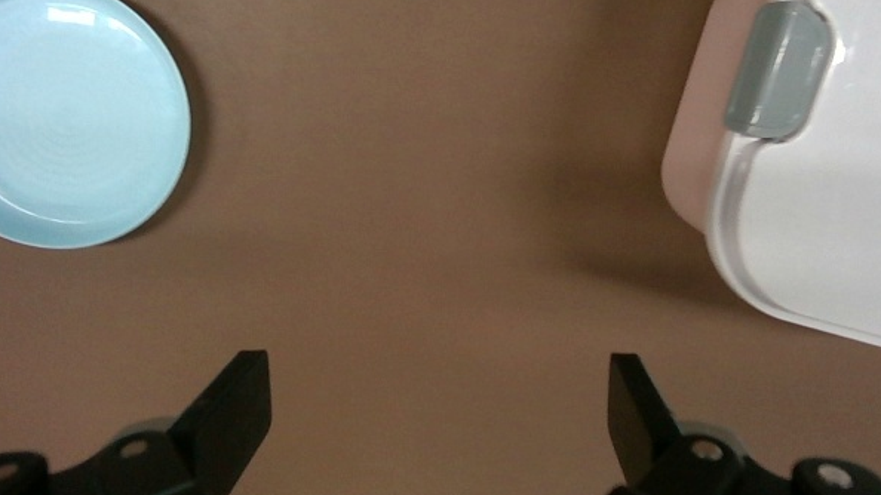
The pale blue plate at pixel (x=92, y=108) sits on which side of the fingers, left or right?
[a] right
[b] left
Answer:
[b] left
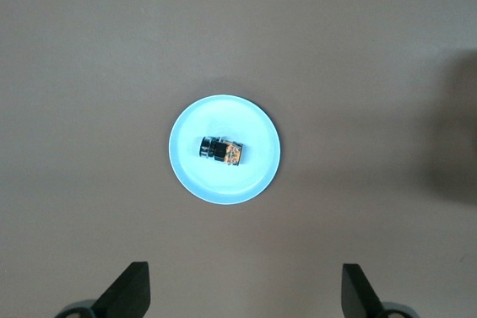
The blue plate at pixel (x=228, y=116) sits on which side of the fingers, left or right?
[a] left
[b] right
Answer:
[a] left
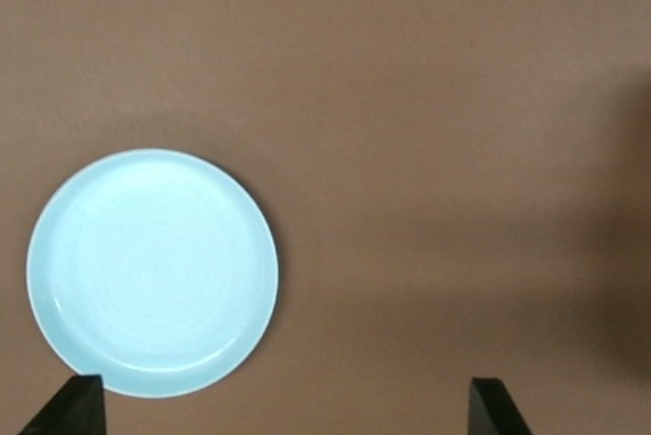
The blue plate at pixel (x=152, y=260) sits on which side of the fingers, left or right?
[a] left
[b] right
Answer:
[a] left
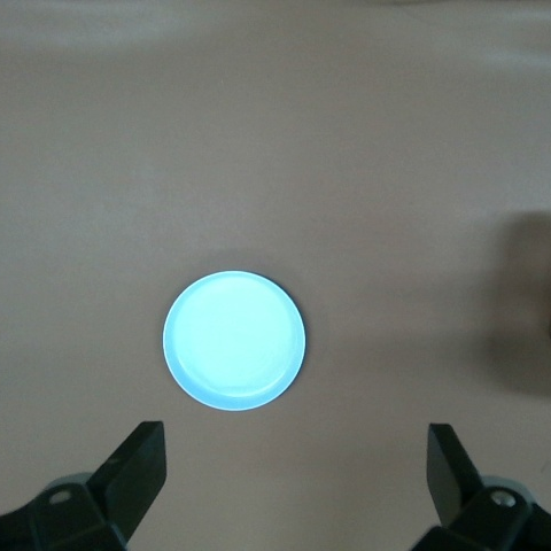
The blue plate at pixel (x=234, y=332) sits on which side of the fingers, left or right?
[a] right
[b] left
Answer:
[b] left
